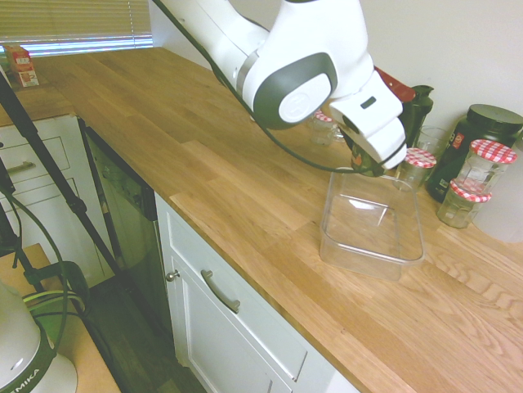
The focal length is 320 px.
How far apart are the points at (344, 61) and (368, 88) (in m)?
0.064
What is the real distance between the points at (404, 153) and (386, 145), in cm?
4.0
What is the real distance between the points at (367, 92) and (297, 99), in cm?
11.5
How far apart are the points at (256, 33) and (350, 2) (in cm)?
12.8
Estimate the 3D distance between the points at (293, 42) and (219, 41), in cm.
11.8
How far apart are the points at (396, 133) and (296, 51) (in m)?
0.177
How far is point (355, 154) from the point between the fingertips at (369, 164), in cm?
3.4
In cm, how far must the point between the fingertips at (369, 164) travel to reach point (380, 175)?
4.2
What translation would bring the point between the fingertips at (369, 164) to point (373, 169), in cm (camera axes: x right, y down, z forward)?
-1.2, 1.2, -5.1
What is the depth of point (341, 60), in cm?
37.5
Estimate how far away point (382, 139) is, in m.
0.428
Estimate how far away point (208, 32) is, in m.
0.401
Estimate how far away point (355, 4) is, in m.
0.344
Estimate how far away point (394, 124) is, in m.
0.426
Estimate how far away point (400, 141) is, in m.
0.435
